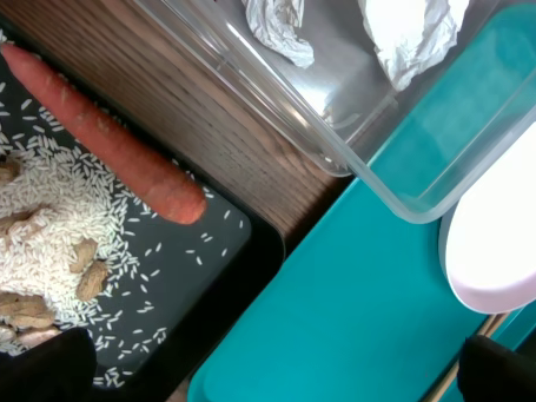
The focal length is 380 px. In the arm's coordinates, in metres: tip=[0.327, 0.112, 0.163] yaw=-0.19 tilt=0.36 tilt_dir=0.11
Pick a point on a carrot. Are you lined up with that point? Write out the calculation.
Carrot: pixel (152, 177)
Spot straight below the gripper: (193, 191)
Error right in the picture ≈ -0.021 m
Error up in the picture ≈ 0.010 m
Picture right, in the arm's axes = (cos(yaw), sin(yaw)) = (cos(-0.19), sin(-0.19)) = (0.982, -0.189)
Picture up, in the arm's axes = (-sin(yaw), cos(yaw)) = (0.189, 0.982)
Move = error right × picture right + error up × picture up = -0.021 × (0.982, -0.189) + 0.010 × (0.189, 0.982) = (-0.019, 0.014) m
New position = tip + move = (0.327, 0.112) + (-0.019, 0.014) = (0.308, 0.126) m
Length of the move = √((-0.019)² + 0.014²) = 0.024 m
Lined up (within 0.02 m)? 0.024 ≥ 0.02, so no
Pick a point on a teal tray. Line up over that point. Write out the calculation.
Teal tray: pixel (336, 353)
Spot straight below the gripper: (193, 191)
Error right in the picture ≈ 0.119 m
Error up in the picture ≈ -0.169 m
Picture right, in the arm's axes = (cos(yaw), sin(yaw)) = (cos(-0.19), sin(-0.19)) = (0.982, -0.189)
Picture up, in the arm's axes = (-sin(yaw), cos(yaw)) = (0.189, 0.982)
Move = error right × picture right + error up × picture up = 0.119 × (0.982, -0.189) + (-0.169) × (0.189, 0.982) = (0.085, -0.188) m
New position = tip + move = (0.327, 0.112) + (0.085, -0.188) = (0.412, -0.076) m
Length of the move = √(0.085² + (-0.188)²) = 0.206 m
Lined up to begin with (within 0.02 m)? 0.206 ≥ 0.02, so no
